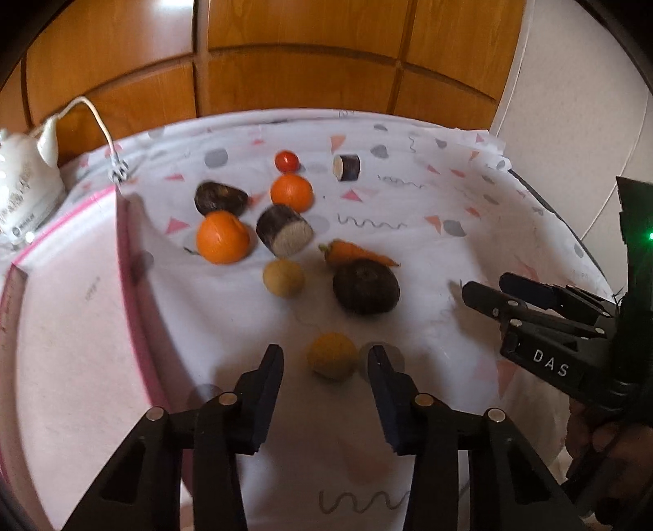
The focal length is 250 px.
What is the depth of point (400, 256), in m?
0.209
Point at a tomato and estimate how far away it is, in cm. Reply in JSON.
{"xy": [286, 161], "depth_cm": 26.7}
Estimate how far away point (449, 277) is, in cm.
20.0
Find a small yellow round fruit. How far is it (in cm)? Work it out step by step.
Position in the image: (332, 356)
Edges: (311, 344), (356, 366)
Span in the image = sqrt((356 - 311)^2 + (366 - 344)^2) = 50 px
Physical span ≈ 2.7 cm
Depth = focal length * physical span / span in the image = 250 * 2.7 / 50 = 13.5 cm
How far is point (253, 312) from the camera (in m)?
0.157
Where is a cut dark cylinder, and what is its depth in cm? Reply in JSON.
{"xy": [282, 229], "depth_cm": 16.8}
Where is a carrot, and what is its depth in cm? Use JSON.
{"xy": [338, 253], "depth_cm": 17.7}
